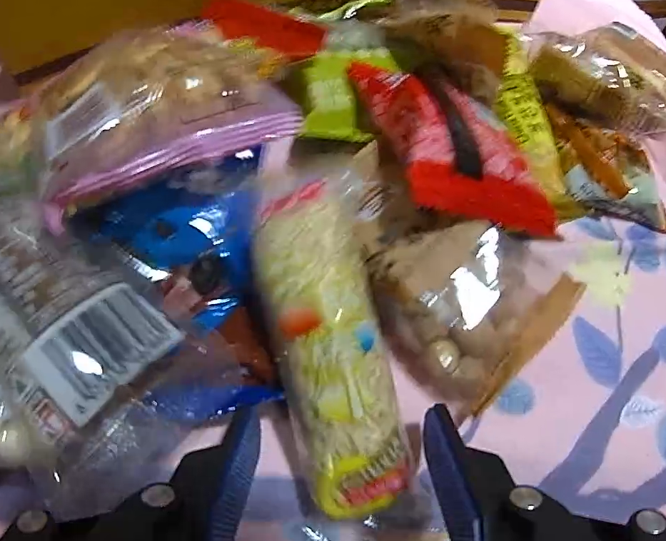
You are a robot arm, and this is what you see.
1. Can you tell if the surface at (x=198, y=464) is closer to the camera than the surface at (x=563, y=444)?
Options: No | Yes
Yes
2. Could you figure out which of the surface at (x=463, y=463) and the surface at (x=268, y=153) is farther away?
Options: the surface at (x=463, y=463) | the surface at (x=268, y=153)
the surface at (x=268, y=153)
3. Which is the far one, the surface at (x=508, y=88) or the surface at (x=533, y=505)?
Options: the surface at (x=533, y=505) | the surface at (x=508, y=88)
the surface at (x=508, y=88)
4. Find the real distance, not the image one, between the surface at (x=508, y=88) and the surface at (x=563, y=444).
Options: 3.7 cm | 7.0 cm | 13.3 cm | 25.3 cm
13.3 cm
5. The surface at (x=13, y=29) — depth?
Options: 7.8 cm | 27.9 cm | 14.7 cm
14.7 cm
